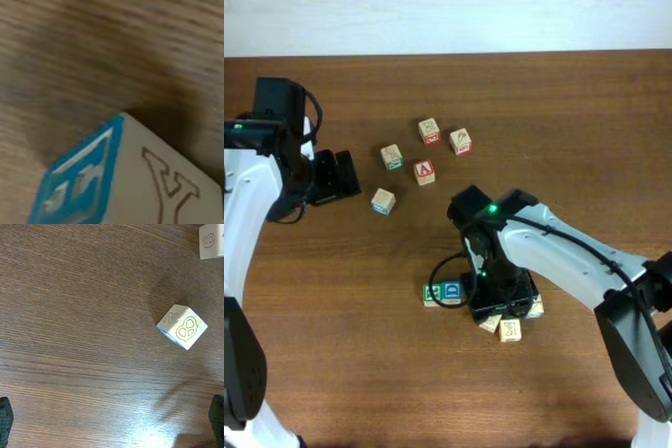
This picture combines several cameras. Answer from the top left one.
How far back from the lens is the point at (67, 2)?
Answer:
3.4 inches.
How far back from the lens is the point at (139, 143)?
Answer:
3.8 inches.
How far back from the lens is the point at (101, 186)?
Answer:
3.5 inches.
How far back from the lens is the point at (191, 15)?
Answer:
3.3 inches.
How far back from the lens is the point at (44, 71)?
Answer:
3.8 inches.
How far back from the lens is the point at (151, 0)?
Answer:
3.3 inches.
